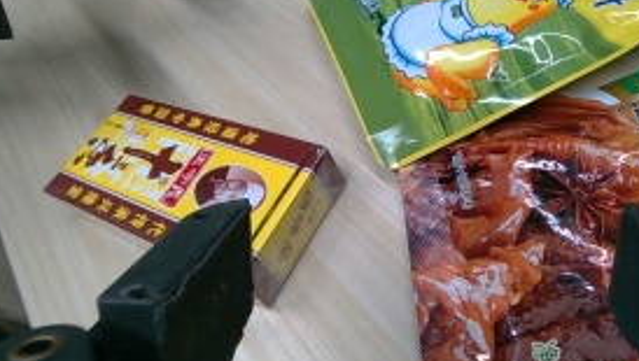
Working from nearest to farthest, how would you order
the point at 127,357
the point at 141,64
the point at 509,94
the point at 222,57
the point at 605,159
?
1. the point at 127,357
2. the point at 605,159
3. the point at 509,94
4. the point at 222,57
5. the point at 141,64

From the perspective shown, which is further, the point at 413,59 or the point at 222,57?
the point at 222,57

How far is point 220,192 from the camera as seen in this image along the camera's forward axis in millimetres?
194

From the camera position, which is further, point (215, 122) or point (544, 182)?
point (215, 122)

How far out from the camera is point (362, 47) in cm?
22.2

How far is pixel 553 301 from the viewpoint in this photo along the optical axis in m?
0.138

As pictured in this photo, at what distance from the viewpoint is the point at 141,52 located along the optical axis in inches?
12.77

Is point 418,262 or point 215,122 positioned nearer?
point 418,262

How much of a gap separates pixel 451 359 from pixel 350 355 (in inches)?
1.37

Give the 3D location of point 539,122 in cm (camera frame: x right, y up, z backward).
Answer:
(8.1, 2.2, -17.9)

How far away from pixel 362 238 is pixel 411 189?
0.085 ft

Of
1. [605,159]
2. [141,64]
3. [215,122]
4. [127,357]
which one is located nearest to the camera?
[127,357]

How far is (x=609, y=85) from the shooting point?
7.20 inches

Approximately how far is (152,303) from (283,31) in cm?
24.0

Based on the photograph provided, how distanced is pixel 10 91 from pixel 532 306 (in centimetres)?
34.8

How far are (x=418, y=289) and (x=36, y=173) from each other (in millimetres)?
225

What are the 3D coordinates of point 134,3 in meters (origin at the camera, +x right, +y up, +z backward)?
(-0.125, 0.121, -0.366)

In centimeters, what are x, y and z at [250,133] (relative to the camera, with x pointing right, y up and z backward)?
(-2.7, 1.8, -20.7)

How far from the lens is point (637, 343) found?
0.084m

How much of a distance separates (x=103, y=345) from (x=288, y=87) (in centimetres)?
20.0

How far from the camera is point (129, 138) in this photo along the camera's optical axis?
0.233 metres

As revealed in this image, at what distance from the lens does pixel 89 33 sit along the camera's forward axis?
36.2cm

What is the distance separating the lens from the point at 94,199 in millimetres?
218
